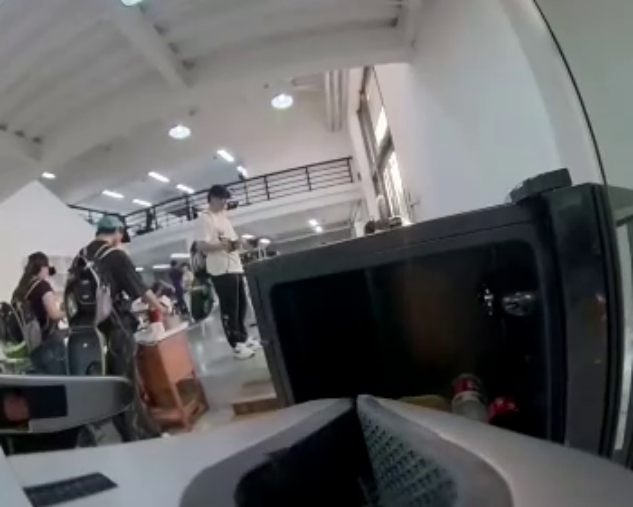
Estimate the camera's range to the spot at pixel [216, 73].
226.5 cm
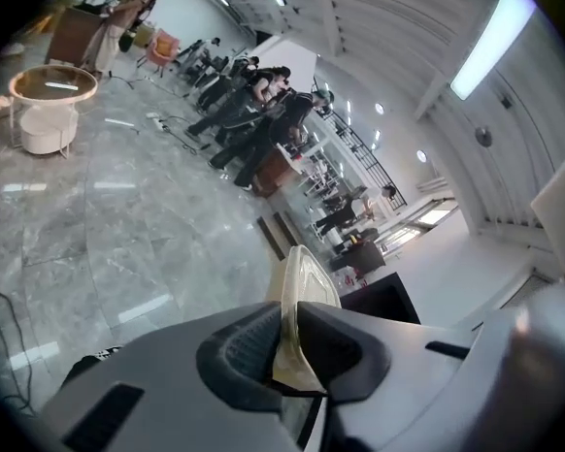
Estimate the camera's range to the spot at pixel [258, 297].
139.4 cm
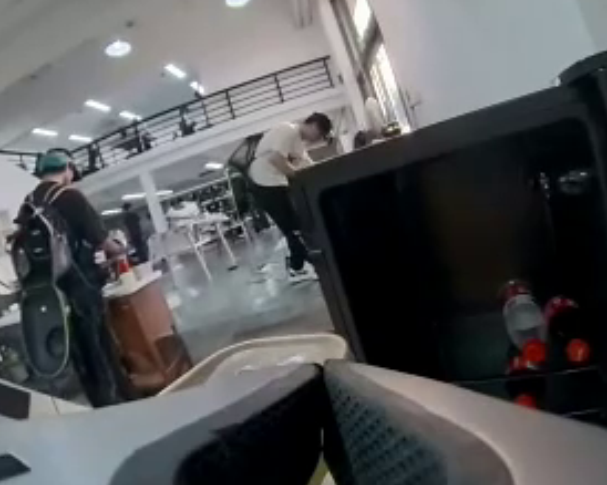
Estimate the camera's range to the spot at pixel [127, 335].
221.3 cm
